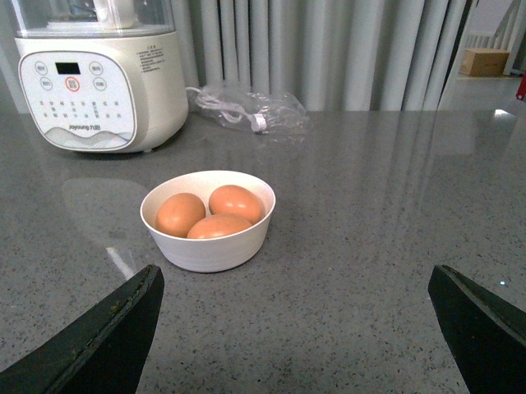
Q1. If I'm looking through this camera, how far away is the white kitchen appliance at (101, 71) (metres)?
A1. about 0.407 metres

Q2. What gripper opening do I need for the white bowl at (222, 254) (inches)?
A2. about 4.1 inches

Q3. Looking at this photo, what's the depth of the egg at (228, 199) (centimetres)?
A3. about 30.7 centimetres

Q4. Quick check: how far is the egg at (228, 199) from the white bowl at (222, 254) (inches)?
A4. about 2.6 inches

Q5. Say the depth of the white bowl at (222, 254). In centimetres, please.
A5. about 25.6 centimetres

